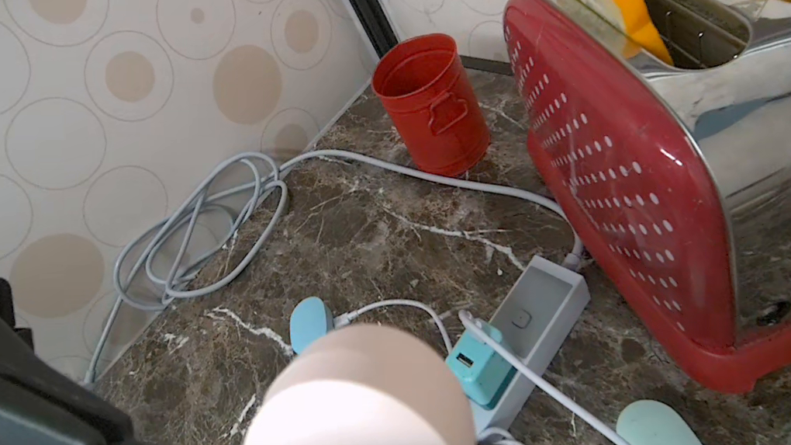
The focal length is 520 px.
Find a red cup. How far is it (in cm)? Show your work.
Pixel: (436, 91)
Opposite edges: (404, 41), (455, 175)
Size in pixels = sqrt((455 - 404)**2 + (175 - 41)**2) = 143 px
Real size ~ 14.8 cm
Depth = focal length * real size / size in pixels = 520 * 14.8 / 143 = 53.8 cm
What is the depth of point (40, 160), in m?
0.610
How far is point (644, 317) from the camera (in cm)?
36.3
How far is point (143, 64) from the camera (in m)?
0.651
